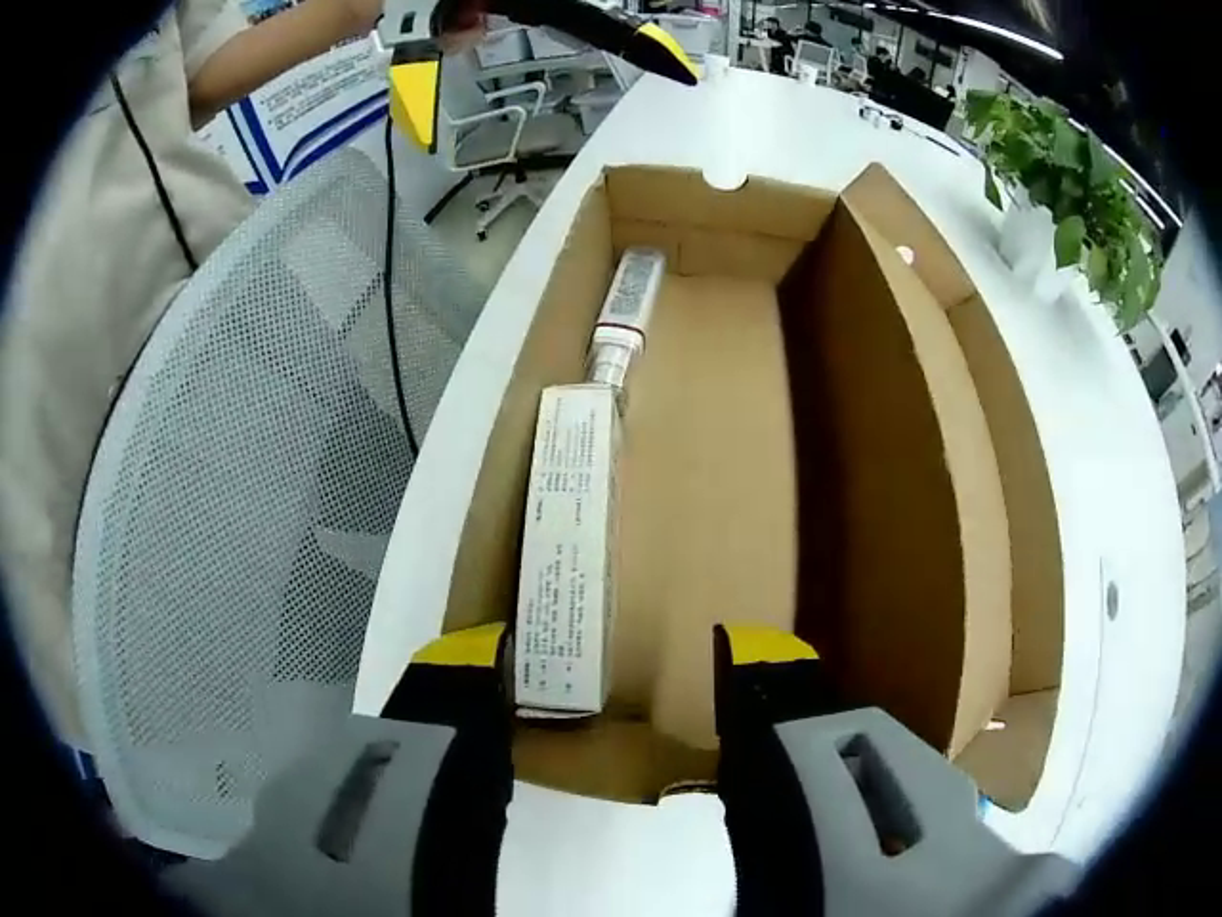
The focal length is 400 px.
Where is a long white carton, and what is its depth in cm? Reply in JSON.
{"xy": [566, 583], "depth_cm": 12.1}
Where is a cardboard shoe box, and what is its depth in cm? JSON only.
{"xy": [833, 478], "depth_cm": 18.6}
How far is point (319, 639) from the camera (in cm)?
17.4
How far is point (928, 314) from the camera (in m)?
0.17
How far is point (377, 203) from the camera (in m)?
0.19
